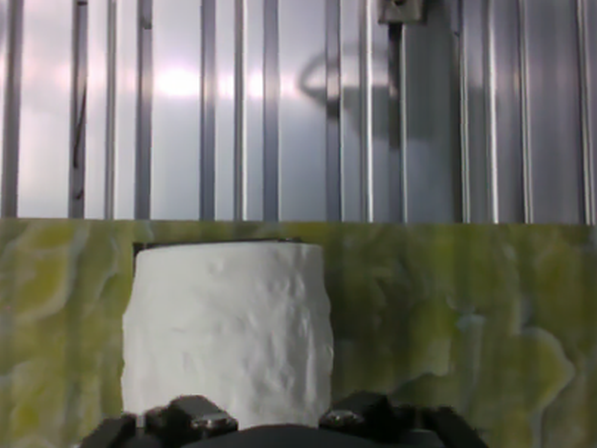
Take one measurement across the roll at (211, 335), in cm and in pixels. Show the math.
True size ≈ 10.1 cm
Edge pixels: (124, 335), (332, 335)
Size in pixels = 332 − 124 = 208 px
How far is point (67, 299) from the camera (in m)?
0.40
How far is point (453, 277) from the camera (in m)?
0.41
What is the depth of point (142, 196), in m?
0.41
